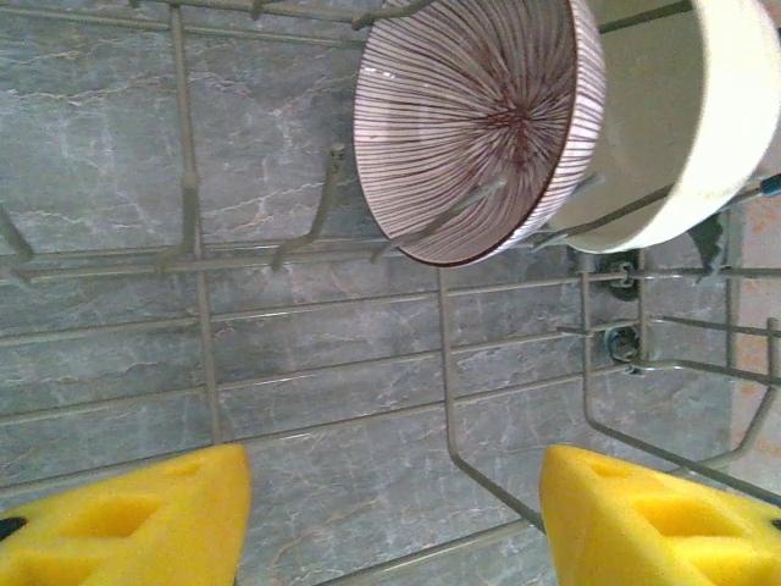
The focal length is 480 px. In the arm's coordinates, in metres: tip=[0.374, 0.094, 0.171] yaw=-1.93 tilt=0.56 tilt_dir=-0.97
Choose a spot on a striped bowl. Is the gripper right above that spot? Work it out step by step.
Striped bowl: pixel (475, 122)
Where the gripper would land: (291, 356)
Offset right in the image ≈ 0.070 m
Offset up in the image ≈ 0.106 m
Image right, in the arm's axes = (cos(yaw), sin(yaw)) = (cos(-1.93), sin(-1.93)) = (-0.352, -0.936)
Image up, in the arm's axes = (-sin(yaw), cos(yaw)) = (0.936, -0.352)
Move = offset right × image right + offset up × image up = 0.070 × (-0.352, -0.936) + 0.106 × (0.936, -0.352) = (0.075, -0.103) m
Target = tip + move = (0.374, 0.094) + (0.075, -0.103) = (0.449, -0.009) m
Distance to move = √(0.075² + (-0.103)²) = 0.127 m
Lined up (within 0.02 m)? 0.127 ≥ 0.02, so no
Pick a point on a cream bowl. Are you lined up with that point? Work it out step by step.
Cream bowl: pixel (664, 122)
Where the gripper would land: (291, 356)
Offset right in the image ≈ 0.149 m
Offset up in the image ≈ 0.107 m
Image right, in the arm's axes = (cos(yaw), sin(yaw)) = (cos(-1.93), sin(-1.93)) = (-0.352, -0.936)
Image up, in the arm's axes = (-sin(yaw), cos(yaw)) = (0.936, -0.352)
Move = offset right × image right + offset up × image up = 0.149 × (-0.352, -0.936) + 0.107 × (0.936, -0.352) = (0.048, -0.177) m
Target = tip + move = (0.374, 0.094) + (0.048, -0.177) = (0.422, -0.083) m
Distance to move = √(0.048² + (-0.177)²) = 0.183 m
Lined up (within 0.02 m)? 0.183 ≥ 0.02, so no
